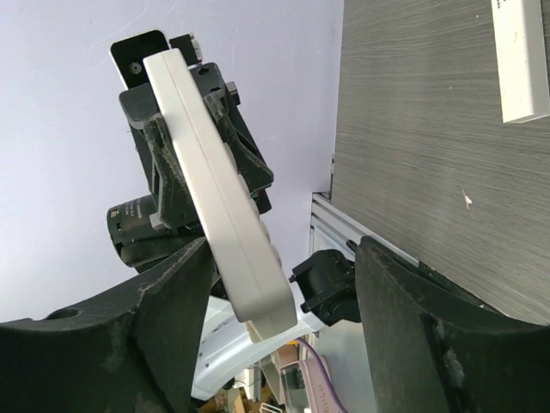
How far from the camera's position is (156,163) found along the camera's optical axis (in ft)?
0.546

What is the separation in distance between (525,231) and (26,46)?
0.693 metres

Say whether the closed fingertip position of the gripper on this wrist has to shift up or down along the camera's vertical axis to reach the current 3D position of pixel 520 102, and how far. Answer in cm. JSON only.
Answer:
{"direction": "up", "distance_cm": 10.5}

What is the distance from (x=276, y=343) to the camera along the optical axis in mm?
471

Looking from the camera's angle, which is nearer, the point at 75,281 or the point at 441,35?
the point at 441,35

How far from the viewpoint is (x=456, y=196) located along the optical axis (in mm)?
409

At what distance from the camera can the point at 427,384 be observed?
72 mm

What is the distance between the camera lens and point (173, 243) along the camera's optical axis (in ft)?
1.039

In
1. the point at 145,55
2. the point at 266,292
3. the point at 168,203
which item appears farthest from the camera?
the point at 145,55

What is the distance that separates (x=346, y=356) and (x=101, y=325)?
2.315ft

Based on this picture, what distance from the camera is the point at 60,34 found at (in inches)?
22.45

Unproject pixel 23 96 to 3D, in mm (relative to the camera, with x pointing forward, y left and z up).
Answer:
(580, 384, 168)

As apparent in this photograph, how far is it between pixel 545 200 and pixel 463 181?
0.306ft

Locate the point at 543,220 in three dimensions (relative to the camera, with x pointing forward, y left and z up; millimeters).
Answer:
(315, -237, -12)

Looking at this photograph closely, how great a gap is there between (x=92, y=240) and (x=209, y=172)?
61.6cm

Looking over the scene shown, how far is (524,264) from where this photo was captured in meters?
0.336

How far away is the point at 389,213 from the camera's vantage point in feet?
1.759

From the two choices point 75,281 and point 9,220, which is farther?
point 75,281

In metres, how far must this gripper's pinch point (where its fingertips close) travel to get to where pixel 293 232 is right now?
0.654

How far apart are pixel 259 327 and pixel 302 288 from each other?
349mm

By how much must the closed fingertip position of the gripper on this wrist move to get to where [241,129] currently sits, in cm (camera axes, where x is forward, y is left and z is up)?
(9.2, 2.5, 6.7)

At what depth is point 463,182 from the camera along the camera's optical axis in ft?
1.308

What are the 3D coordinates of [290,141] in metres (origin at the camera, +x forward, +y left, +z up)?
(0.735, -0.031, 0.128)

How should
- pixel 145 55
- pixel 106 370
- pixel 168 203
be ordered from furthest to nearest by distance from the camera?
pixel 145 55 > pixel 168 203 > pixel 106 370

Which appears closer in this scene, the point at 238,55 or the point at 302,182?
the point at 238,55

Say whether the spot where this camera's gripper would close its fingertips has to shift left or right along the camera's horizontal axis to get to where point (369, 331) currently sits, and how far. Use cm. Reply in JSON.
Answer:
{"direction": "right", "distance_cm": 2.8}

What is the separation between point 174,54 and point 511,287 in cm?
36.1
